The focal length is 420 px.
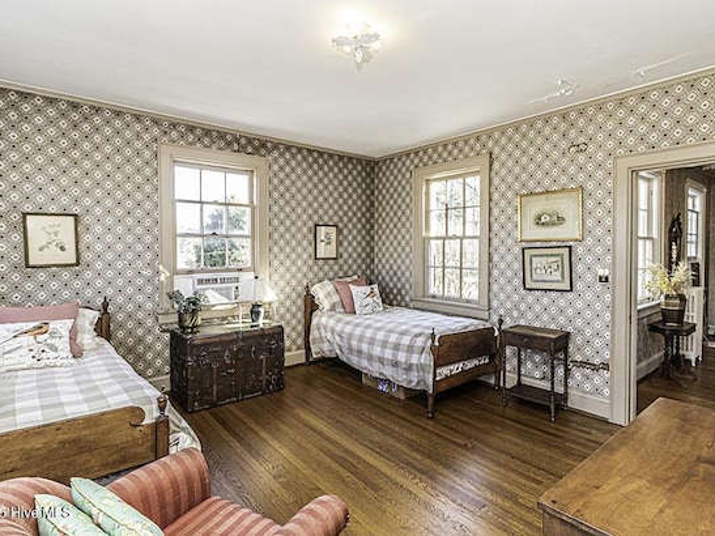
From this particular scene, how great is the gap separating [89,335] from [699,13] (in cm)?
460

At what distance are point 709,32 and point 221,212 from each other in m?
4.33

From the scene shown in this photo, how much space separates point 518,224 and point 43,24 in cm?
392

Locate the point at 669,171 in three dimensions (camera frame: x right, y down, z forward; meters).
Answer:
(3.94, -1.21, 5.12)

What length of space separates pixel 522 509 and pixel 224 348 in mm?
2793

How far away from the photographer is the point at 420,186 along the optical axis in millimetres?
5291

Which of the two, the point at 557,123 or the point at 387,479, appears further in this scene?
the point at 557,123

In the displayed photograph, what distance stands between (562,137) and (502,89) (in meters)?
0.89

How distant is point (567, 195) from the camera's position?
3.77 meters

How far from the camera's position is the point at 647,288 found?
497cm

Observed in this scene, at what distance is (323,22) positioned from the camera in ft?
7.90

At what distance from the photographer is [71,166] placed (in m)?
3.79

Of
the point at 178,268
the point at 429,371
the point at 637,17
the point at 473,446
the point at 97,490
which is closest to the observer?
the point at 97,490

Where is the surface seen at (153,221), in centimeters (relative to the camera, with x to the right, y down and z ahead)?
(-199, -45, 423)

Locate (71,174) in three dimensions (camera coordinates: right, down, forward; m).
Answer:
(-2.48, -0.81, 3.79)

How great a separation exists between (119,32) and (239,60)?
0.70 m

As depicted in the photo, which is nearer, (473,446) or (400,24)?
(400,24)

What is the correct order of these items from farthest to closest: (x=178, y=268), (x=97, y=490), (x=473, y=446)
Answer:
(x=178, y=268), (x=473, y=446), (x=97, y=490)

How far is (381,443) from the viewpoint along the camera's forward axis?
3.18 meters

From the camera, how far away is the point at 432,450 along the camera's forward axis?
307cm

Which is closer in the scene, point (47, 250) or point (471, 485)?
point (471, 485)

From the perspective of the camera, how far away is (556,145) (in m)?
3.84

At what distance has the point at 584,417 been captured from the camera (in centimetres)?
359
